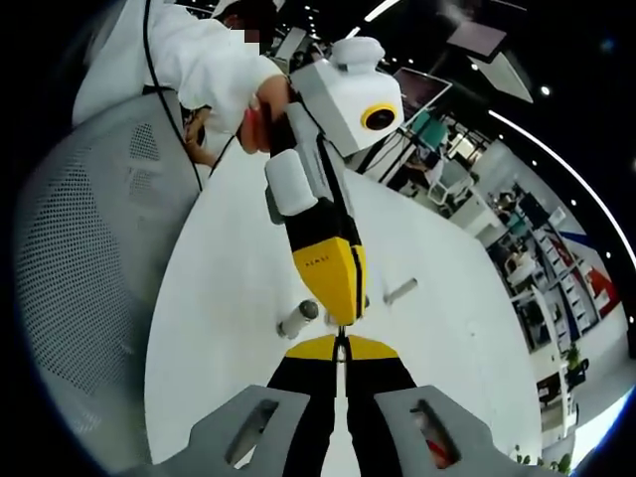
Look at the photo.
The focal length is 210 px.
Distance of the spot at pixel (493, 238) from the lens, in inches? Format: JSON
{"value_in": 117.8}
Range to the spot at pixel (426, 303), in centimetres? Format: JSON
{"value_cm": 37.1}
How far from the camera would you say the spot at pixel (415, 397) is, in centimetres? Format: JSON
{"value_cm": 4.8}
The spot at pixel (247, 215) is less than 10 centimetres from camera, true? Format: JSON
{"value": false}
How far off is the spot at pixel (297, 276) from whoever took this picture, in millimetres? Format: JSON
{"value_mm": 273}
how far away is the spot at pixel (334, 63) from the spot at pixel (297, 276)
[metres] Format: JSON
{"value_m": 0.242}
